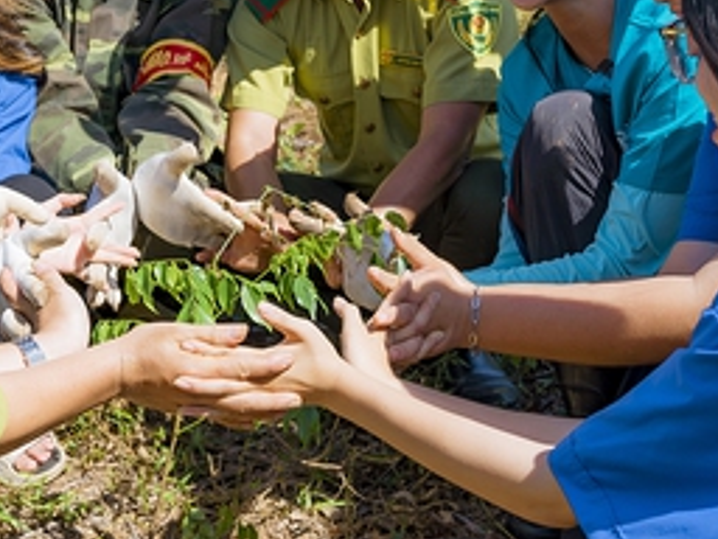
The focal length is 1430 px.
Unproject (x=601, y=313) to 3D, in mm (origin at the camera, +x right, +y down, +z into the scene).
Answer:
(399, 70, 2479)

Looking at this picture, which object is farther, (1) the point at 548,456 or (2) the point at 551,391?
(2) the point at 551,391

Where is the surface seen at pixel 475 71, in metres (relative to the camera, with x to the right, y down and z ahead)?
(0.28, -0.49, 3.57)

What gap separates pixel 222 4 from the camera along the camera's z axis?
3.96 meters

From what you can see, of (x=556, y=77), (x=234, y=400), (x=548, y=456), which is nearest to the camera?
(x=548, y=456)

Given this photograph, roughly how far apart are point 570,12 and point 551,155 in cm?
34

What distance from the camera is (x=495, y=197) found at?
362 cm

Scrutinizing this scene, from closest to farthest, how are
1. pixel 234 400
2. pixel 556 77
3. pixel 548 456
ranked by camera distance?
1. pixel 548 456
2. pixel 234 400
3. pixel 556 77

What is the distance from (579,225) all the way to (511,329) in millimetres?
426

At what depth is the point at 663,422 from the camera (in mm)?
1759

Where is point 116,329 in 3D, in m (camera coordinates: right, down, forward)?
(-0.45, 0.11, 2.67)

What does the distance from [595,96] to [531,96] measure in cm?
25

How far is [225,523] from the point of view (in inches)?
113

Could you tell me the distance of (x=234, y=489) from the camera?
3201 millimetres

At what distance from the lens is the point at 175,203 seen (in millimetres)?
3140

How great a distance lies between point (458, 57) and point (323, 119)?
0.55 m

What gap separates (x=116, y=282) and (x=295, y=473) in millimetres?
646

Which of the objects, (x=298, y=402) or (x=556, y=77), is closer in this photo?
(x=298, y=402)

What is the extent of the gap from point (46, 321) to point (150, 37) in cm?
153

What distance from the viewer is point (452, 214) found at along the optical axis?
3683 millimetres

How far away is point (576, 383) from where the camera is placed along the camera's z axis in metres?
2.94

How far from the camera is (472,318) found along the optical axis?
2.59 meters
